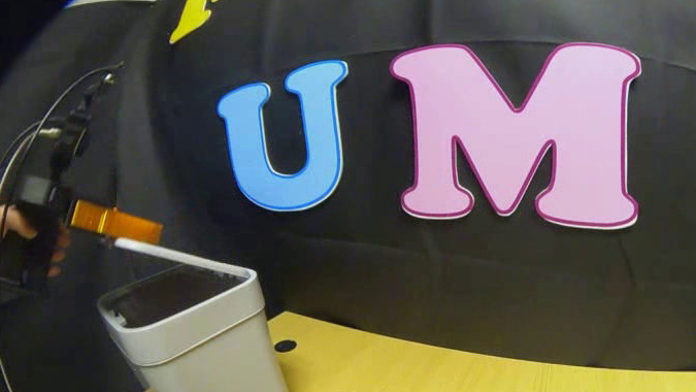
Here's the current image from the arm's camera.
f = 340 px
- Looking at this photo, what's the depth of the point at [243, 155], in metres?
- 0.71 meters
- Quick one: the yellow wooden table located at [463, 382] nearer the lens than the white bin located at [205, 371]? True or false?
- False
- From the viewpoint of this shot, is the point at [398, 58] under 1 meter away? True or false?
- True
